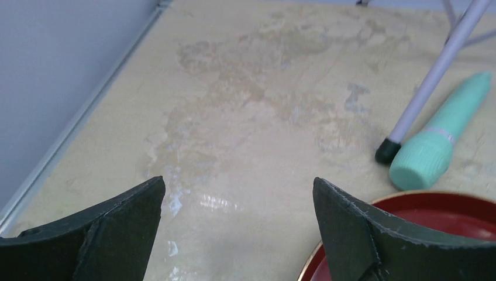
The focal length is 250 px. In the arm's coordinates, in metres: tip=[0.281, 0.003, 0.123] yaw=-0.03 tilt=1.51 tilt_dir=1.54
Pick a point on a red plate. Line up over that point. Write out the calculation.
Red plate: at (457, 213)
Going straight down, the gripper lands at: (246, 241)
Gap right in the picture ≈ 0.199 m
Gap up in the picture ≈ 0.020 m
Picture right, in the arm's axes = (cos(yaw), sin(yaw)) = (cos(-0.03), sin(-0.03)) = (1.000, -0.030)
Picture up, in the arm's axes = (-sin(yaw), cos(yaw)) = (0.030, 1.000)
Move = gap right · picture right + gap up · picture up = 0.199 · (1.000, -0.030) + 0.020 · (0.030, 1.000) = (0.200, 0.014) m
Goal = tip + move = (0.281, 0.003) + (0.200, 0.014) = (0.481, 0.017) m
Distance to move = √(0.200² + 0.014²) = 0.200 m
Lined up before moving (within 0.02 m)? 0.200 ≥ 0.02, so no
